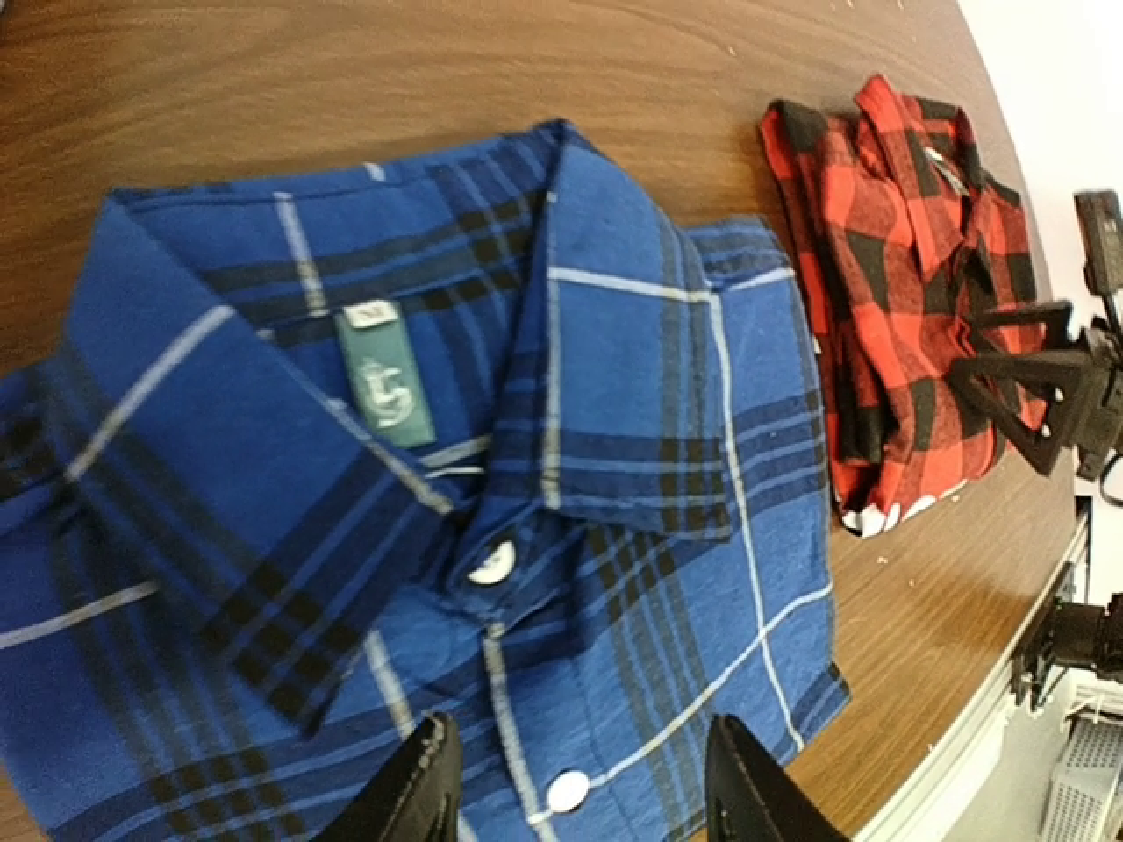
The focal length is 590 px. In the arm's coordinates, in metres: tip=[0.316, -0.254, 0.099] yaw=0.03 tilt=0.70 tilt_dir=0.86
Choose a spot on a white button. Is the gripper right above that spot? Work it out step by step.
White button: at (497, 565)
Spot straight below the gripper: (469, 657)
Gap right in the picture ≈ 0.004 m
Gap up in the picture ≈ 0.026 m
Picture right, in the arm's axes = (cos(yaw), sin(yaw)) = (cos(0.03), sin(0.03)) = (1.000, 0.030)
Picture up, in the arm's axes = (-sin(yaw), cos(yaw)) = (-0.030, 1.000)
Move = gap right * picture right + gap up * picture up = 0.004 * (1.000, 0.030) + 0.026 * (-0.030, 1.000) = (0.003, 0.026) m
Target = tip + move = (0.316, -0.254) + (0.003, 0.026) = (0.319, -0.228) m
Distance to move = sqrt(0.003^2 + 0.026^2) = 0.026 m
Lined up (within 0.02 m)? 0.026 >= 0.02, so no
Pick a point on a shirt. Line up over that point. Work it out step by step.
Shirt: at (909, 237)
Spot straight below the gripper: (469, 657)
Gap right in the picture ≈ 0.219 m
Gap up in the picture ≈ 0.168 m
Picture right, in the arm's axes = (cos(yaw), sin(yaw)) = (cos(0.03), sin(0.03)) = (1.000, 0.030)
Picture up, in the arm's axes = (-sin(yaw), cos(yaw)) = (-0.030, 1.000)
Move = gap right * picture right + gap up * picture up = 0.219 * (1.000, 0.030) + 0.168 * (-0.030, 1.000) = (0.214, 0.175) m
Target = tip + move = (0.316, -0.254) + (0.214, 0.175) = (0.530, -0.079) m
Distance to move = sqrt(0.214^2 + 0.175^2) = 0.276 m
Lined up before moving (within 0.02 m)? 0.276 >= 0.02, so no
